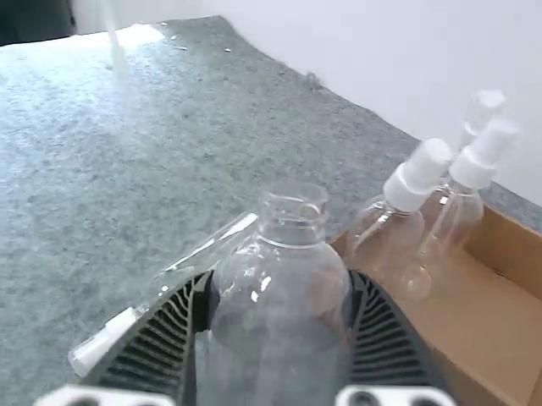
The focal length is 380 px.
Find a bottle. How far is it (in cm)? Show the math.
Location: (281, 288)
Opposite edges: (212, 290), (350, 301)
Span in pixels = √((350 − 212)² + (301 − 290)²) = 138 px
Physical span ≈ 4.3 cm
Distance = focal length × physical span / span in pixels = 380 × 4.3 / 138 = 11.8 cm
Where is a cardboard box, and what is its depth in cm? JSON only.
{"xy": [480, 326], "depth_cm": 28.4}
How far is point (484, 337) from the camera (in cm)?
27.7
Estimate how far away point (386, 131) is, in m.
0.464
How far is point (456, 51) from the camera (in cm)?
41.6
